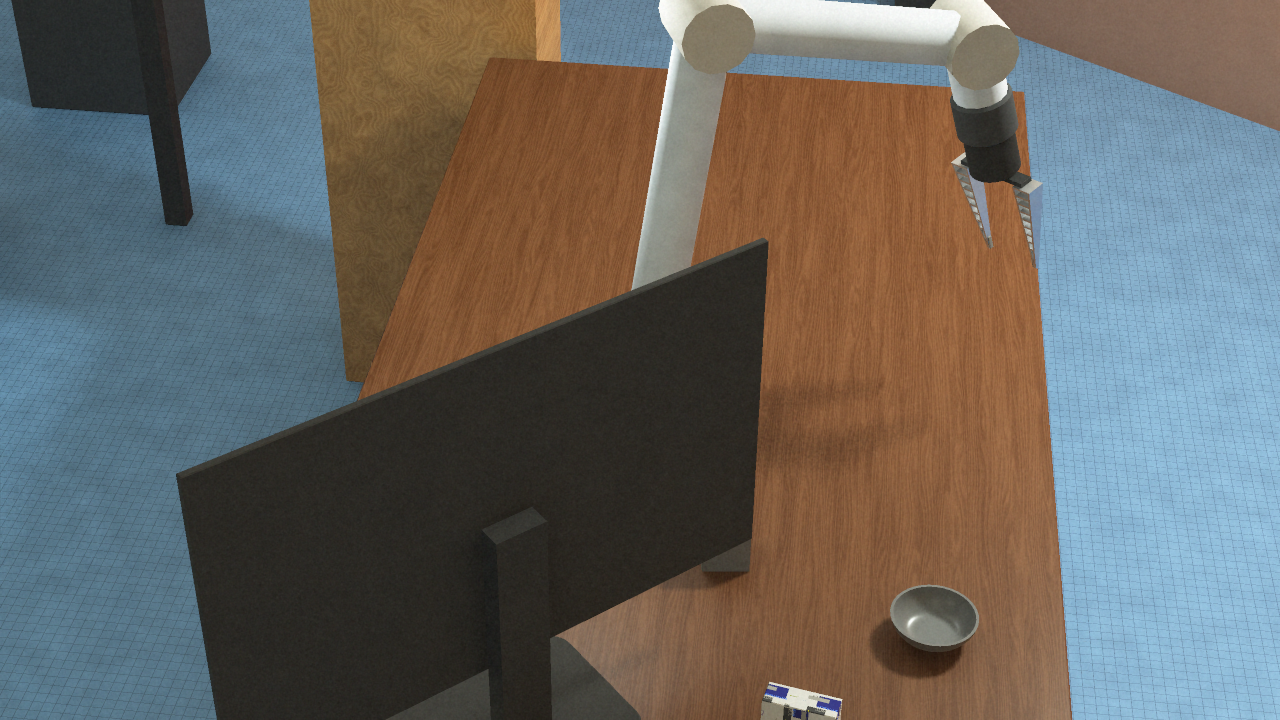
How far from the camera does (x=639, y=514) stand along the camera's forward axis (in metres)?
1.920

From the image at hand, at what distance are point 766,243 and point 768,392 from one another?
0.608 m

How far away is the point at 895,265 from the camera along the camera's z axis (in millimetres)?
2653

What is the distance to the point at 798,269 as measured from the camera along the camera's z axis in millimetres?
2643

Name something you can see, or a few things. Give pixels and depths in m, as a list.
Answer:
- bowl [934, 617]: 2.100 m

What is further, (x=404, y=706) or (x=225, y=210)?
(x=225, y=210)

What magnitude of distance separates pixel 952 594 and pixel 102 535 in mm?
1669

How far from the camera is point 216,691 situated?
1.690m

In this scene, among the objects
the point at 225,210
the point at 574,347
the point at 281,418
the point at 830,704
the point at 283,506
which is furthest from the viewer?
the point at 225,210

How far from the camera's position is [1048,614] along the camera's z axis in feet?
6.928

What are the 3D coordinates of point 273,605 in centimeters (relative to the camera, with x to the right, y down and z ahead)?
(-31.1, 20.8, 168.1)

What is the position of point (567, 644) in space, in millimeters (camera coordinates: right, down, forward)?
(-75, 295, 2054)

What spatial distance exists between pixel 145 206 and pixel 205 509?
8.560ft

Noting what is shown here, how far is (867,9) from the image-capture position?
208.8 cm

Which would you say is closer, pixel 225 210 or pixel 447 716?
pixel 447 716

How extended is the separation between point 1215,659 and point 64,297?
2.206m

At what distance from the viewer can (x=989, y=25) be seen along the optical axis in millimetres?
2104

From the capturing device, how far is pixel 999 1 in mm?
4710
